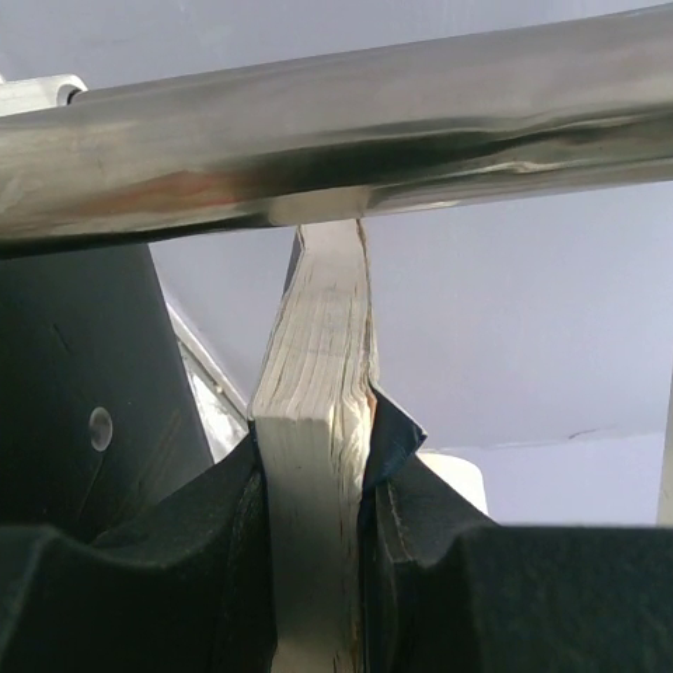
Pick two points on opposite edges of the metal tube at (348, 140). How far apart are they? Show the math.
True span ≈ 2.6 cm
Edge pixels: (338, 55), (357, 214)
Apparent span = √((357 − 338)² + (214 − 55)²) = 160 px
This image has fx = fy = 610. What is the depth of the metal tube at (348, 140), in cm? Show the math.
Depth = focal length × true span ÷ apparent span = 610 × 2.6 ÷ 160 = 9.9 cm
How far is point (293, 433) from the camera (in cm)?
9.0
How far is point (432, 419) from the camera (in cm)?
78.0
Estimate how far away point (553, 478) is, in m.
0.839
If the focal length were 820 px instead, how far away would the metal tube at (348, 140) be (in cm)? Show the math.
Depth = focal length × true span ÷ apparent span = 820 × 2.6 ÷ 160 = 13.3 cm
